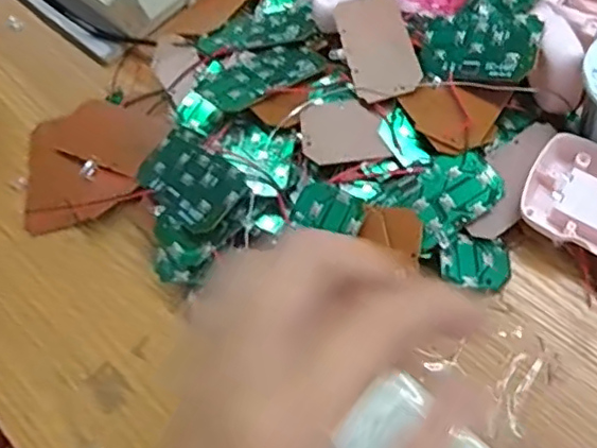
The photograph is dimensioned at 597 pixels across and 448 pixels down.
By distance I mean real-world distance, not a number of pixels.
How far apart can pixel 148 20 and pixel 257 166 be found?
0.17m

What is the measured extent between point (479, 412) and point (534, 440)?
27 mm

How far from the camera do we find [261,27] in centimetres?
40.8

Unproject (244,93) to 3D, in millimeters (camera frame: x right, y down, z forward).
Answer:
(-28, -74, 364)

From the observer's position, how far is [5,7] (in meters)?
0.48

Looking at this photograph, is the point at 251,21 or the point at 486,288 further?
the point at 251,21

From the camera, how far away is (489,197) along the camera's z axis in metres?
0.31

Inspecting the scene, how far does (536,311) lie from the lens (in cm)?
30.6

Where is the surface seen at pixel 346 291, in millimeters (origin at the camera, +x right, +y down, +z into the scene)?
(14, 17, 176)

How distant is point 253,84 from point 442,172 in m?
0.12

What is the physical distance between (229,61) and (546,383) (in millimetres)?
255

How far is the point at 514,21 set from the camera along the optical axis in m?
0.31

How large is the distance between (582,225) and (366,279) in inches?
6.65

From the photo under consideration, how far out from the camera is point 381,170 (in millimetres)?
333

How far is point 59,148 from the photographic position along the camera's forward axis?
415 millimetres

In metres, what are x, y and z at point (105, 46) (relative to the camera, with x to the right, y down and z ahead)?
(-0.124, -0.120, 0.446)

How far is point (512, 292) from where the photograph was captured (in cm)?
31.3

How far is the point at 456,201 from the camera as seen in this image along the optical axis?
315 millimetres

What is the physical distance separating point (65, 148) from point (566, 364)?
12.26 inches
